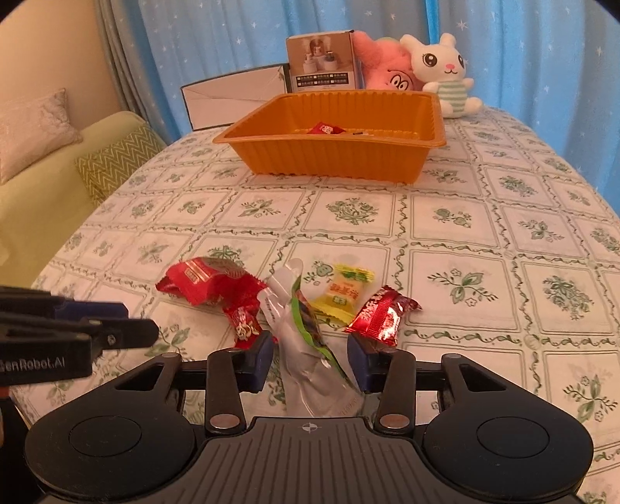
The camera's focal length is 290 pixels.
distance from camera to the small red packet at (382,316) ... 17.2 cm
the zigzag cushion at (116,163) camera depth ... 99.3 cm
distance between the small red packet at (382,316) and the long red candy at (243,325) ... 8.6 cm
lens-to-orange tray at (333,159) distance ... 30.9 cm
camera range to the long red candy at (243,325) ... 17.8 cm
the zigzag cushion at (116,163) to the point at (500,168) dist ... 132.9 cm
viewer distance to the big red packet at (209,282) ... 17.9 cm
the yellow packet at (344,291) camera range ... 19.5 cm
